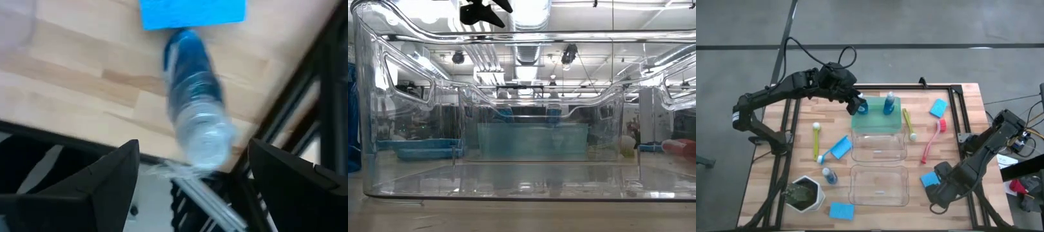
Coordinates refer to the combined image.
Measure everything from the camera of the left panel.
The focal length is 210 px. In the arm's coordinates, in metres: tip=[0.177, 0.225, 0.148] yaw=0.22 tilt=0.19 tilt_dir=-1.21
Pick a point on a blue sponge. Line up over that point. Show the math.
Blue sponge: pixel (192, 12)
Spot straight below the gripper: (199, 150)
Gap right in the picture ~ 0.005 m, after correcting for the viewing angle (in raw pixels, the point is left of the landing spot)
Gap up in the picture ~ 0.051 m
Picture right, in the arm's axes = (cos(yaw), sin(yaw)) = (cos(0.22), sin(0.22)) = (0.976, 0.218)
Picture up, in the arm's axes = (-sin(yaw), cos(yaw)) = (-0.218, 0.976)
Move = gap right * picture right + gap up * picture up = 0.005 * (0.976, 0.218) + 0.051 * (-0.218, 0.976) = (-0.006, 0.051) m
Goal = tip + move = (0.177, 0.225) + (-0.006, 0.051) = (0.171, 0.276) m
Distance to move = sqrt((-0.006)**2 + 0.051**2) = 0.051 m
Lined up before the move (within 0.02 m)? 0.051 >= 0.02, so no
